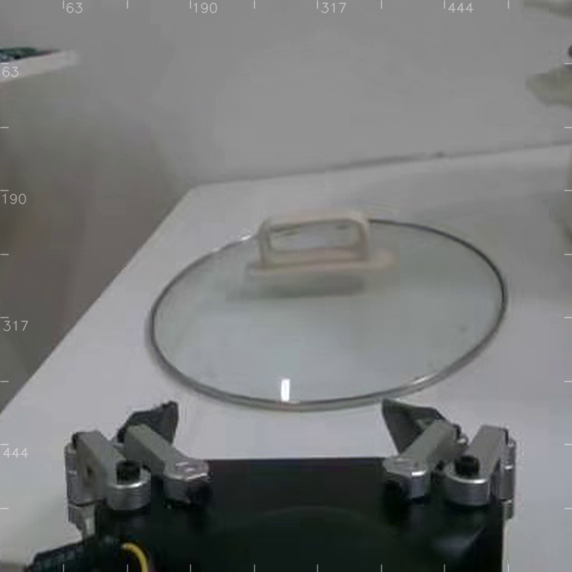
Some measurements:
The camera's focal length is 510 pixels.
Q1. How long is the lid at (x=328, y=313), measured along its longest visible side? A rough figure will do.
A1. 28 cm

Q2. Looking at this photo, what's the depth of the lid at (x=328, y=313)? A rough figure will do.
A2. 39 cm

